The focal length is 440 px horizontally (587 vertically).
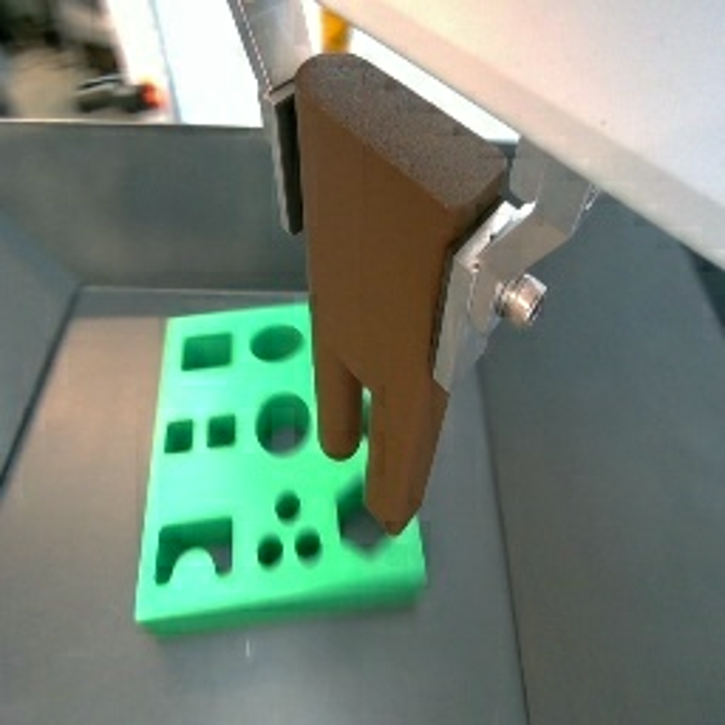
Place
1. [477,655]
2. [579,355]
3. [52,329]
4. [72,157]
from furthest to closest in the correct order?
[52,329] → [72,157] → [579,355] → [477,655]

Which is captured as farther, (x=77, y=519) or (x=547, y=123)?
(x=77, y=519)

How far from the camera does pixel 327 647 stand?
375 mm

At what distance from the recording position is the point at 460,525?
0.425 metres

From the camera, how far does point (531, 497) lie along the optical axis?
40.7cm

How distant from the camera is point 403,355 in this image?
0.140 m

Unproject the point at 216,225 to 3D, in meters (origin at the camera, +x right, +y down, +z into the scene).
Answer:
(-0.159, -0.119, 0.510)

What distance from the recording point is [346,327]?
158 mm

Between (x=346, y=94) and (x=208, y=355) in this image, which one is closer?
(x=346, y=94)

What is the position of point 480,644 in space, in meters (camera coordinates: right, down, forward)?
(0.109, 0.183, 0.379)

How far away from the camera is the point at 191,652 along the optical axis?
1.213ft

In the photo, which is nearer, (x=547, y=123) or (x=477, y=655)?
(x=547, y=123)

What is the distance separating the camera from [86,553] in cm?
40.5

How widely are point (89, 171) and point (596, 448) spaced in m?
0.547

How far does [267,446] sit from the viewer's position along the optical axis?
451 millimetres

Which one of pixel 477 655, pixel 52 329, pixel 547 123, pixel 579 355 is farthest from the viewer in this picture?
pixel 52 329

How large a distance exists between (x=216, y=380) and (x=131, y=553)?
141 millimetres

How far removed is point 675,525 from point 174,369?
1.433 feet

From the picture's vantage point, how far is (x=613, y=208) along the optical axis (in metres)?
0.434

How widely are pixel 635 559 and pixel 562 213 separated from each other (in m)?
0.320

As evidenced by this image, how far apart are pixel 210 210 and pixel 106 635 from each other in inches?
13.13

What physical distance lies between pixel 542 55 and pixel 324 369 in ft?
0.438

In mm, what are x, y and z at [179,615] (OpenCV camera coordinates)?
(-136, 148, 342)
